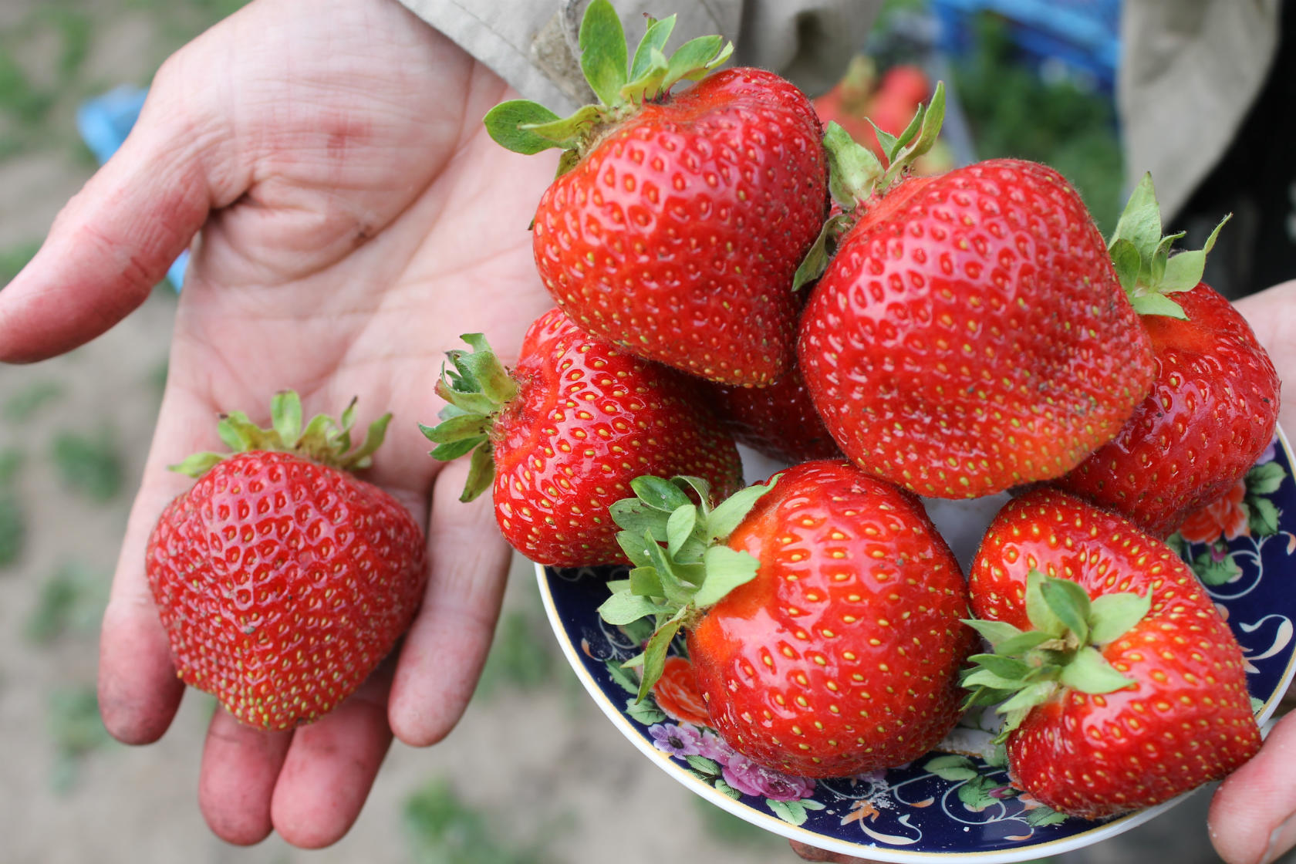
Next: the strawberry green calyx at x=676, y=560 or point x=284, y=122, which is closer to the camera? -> the strawberry green calyx at x=676, y=560
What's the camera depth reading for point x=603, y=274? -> 8 in
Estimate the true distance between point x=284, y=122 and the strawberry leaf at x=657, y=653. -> 7 in
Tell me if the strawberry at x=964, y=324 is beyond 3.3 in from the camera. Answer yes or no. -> yes
